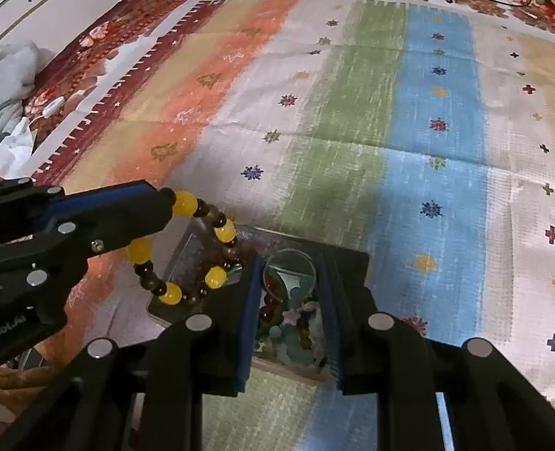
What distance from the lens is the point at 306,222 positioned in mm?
313

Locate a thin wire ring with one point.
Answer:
[288,258]

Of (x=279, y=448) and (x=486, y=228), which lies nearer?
(x=279, y=448)

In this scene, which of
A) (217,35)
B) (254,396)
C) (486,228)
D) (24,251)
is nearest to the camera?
(24,251)

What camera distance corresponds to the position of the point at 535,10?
44.6 cm

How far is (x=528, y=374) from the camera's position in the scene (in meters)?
0.193

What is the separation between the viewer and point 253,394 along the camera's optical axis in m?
0.237

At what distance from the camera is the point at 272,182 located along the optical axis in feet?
1.120

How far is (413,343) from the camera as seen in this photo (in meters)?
0.073

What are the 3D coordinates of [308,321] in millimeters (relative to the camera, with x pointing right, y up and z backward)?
(25, -80, -261)

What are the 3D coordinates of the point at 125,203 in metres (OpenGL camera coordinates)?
(-0.062, 0.008, -0.123)

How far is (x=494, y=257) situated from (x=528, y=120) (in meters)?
0.212

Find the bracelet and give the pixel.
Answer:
[185, 248]

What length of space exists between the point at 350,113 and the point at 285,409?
0.326m

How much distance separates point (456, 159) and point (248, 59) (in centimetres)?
34.1

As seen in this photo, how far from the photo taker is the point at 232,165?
0.360 m

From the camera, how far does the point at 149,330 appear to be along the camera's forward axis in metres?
0.274

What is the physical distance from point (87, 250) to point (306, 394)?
0.200 metres

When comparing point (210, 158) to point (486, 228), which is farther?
point (210, 158)
